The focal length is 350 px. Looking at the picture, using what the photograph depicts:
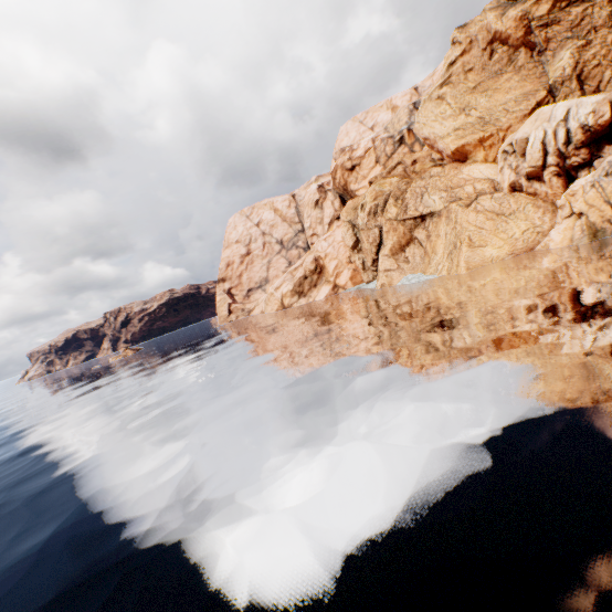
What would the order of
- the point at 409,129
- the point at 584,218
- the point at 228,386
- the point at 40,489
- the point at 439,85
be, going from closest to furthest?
the point at 40,489, the point at 228,386, the point at 584,218, the point at 439,85, the point at 409,129

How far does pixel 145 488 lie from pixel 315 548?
9016mm

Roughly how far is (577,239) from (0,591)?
42545mm

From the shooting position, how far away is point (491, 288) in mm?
26582

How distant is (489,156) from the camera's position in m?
47.0

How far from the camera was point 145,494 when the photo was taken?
1335 centimetres

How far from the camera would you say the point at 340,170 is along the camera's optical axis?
71689 mm

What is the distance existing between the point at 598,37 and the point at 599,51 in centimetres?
127

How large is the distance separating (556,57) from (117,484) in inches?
2103

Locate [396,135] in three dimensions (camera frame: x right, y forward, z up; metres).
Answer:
(16.84, 66.76, 31.72)

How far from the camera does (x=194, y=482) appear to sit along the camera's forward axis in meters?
12.9

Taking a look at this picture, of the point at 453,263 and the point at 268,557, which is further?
the point at 453,263

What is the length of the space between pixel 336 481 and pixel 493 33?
171ft

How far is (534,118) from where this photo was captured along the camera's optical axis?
38425 millimetres

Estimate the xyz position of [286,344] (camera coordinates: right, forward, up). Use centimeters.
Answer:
(-179, 3303, -362)

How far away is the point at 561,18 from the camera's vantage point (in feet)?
117

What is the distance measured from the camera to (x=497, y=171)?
45292 mm

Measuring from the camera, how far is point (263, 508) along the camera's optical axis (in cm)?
990

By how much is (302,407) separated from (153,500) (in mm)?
6972

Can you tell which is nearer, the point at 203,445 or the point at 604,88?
the point at 203,445

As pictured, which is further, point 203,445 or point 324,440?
point 203,445

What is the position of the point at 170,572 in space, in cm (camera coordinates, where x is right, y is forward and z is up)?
(-339, 871, -670)

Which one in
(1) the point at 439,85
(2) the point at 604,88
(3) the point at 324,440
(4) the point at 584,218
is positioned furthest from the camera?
(1) the point at 439,85
